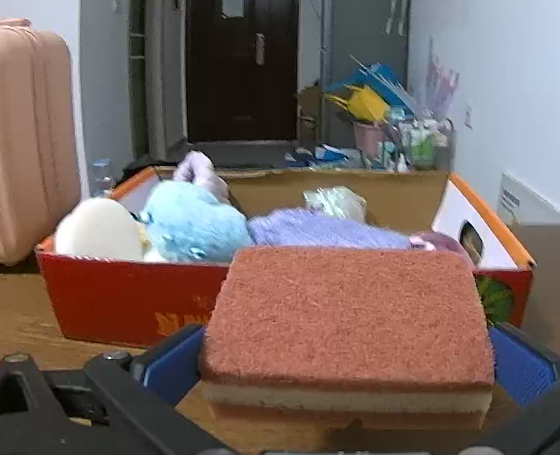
range to point [120, 80]: 302 cm.
depth reading for point [20, 179]: 38 cm.
point [349, 43]/point [284, 25] farther from lens: Point [284, 25].
point [304, 98] depth value: 429 cm.
point [269, 97] depth value: 452 cm.
